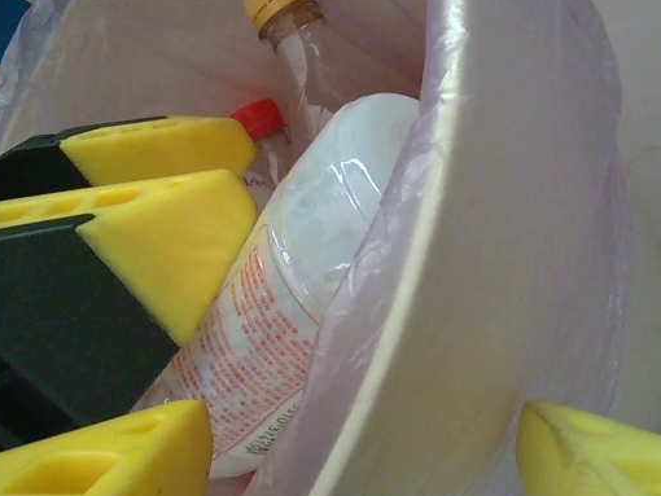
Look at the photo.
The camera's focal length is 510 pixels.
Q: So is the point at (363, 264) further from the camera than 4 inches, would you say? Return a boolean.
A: false
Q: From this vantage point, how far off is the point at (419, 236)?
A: 2.5 inches
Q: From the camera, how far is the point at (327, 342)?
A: 2.7 inches
